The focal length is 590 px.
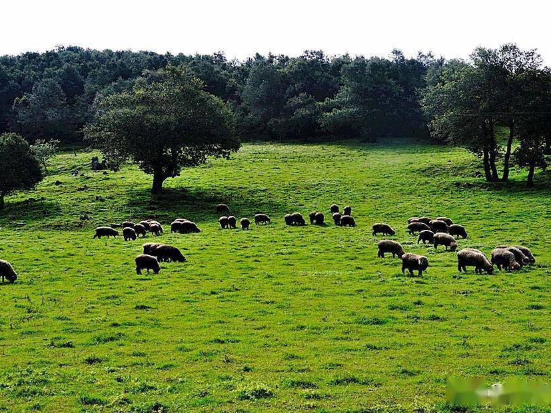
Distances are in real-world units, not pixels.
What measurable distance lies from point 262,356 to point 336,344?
2149 millimetres

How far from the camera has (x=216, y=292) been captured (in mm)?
22677

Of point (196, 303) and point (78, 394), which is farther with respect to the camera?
point (196, 303)

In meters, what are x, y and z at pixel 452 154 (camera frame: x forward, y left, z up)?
(75.23, -22.73, 6.73)

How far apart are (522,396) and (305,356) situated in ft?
17.4

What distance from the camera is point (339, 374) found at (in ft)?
43.9

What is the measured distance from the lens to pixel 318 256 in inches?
1202

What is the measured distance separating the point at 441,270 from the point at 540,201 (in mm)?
23595

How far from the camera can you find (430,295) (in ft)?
69.3

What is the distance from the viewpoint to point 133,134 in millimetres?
53156

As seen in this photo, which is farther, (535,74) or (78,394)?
(535,74)

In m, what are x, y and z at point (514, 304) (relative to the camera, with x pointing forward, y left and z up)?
(19.59, -8.01, -3.28)

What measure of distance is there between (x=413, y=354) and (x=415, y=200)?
36.7m

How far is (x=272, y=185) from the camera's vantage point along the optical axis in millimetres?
59675

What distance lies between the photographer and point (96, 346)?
52.8 ft

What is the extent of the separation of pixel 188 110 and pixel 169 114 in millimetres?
1907

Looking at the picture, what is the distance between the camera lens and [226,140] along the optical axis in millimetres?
56110

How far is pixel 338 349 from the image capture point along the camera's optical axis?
15281mm

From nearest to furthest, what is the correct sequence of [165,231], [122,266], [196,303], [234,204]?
[196,303] < [122,266] < [165,231] < [234,204]

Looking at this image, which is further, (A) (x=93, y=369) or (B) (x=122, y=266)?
(B) (x=122, y=266)

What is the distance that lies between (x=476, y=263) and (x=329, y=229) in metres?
16.2

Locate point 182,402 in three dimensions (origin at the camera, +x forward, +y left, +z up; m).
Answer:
(11.92, 1.88, -3.95)

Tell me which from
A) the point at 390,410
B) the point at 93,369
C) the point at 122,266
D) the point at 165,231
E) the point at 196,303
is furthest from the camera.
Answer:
the point at 165,231
